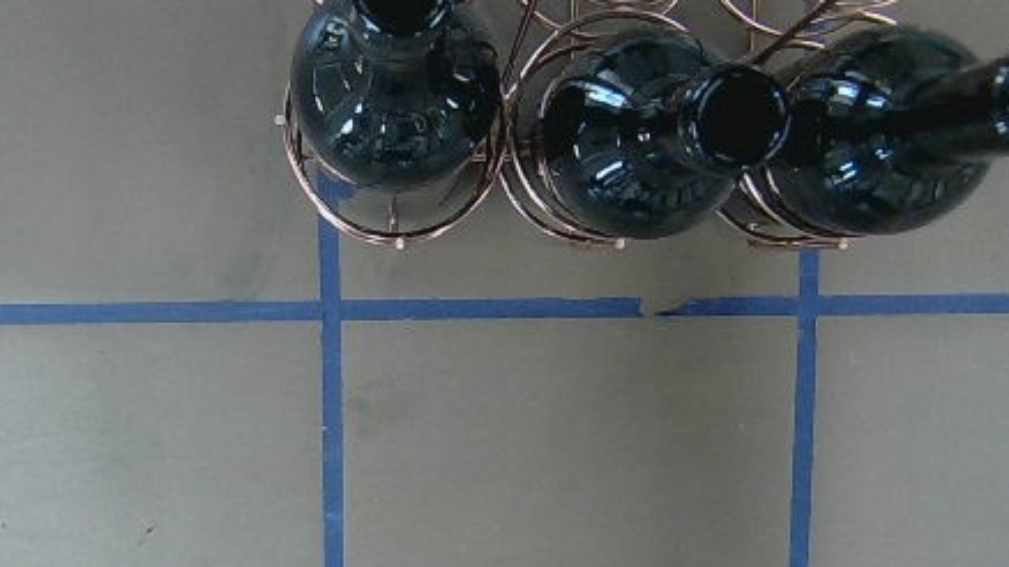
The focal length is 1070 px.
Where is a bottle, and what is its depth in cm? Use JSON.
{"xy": [397, 84], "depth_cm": 32.6}
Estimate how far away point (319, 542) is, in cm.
53.9
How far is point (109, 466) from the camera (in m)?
0.53
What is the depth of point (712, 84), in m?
0.27
